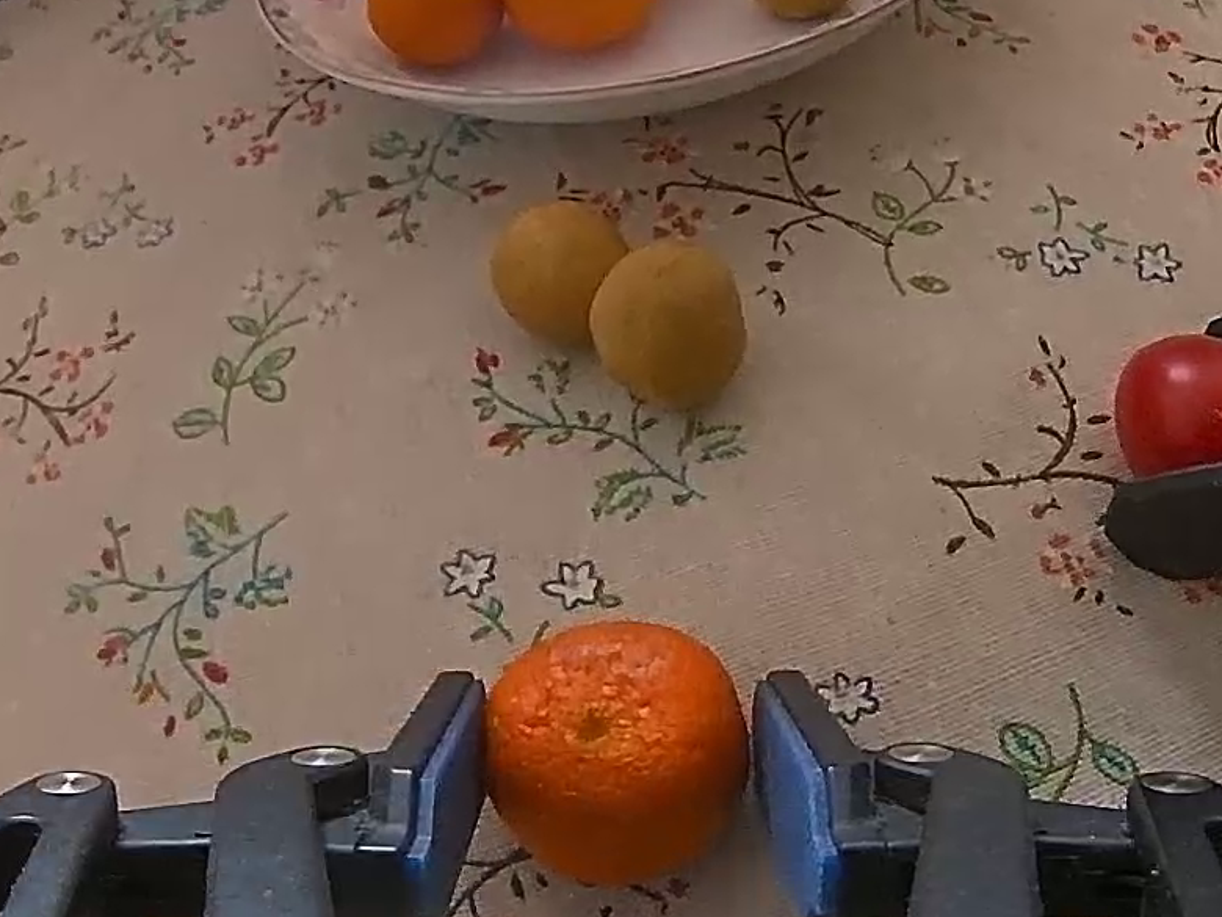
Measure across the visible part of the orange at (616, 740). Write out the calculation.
True span ≈ 3.3 cm
Opposite edges: (603, 623), (632, 885)
Apparent span = sqrt((632 - 603)^2 + (885 - 623)^2) = 264 px
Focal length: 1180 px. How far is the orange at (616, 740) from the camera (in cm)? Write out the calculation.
Depth = focal length * true span / apparent span = 1180 * 3.3 / 264 = 14.8 cm
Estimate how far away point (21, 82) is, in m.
0.315
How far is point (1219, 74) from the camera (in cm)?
23.1
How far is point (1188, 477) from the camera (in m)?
0.154
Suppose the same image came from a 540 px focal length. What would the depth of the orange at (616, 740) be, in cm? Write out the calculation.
Depth = focal length * true span / apparent span = 540 * 3.3 / 264 = 6.8 cm
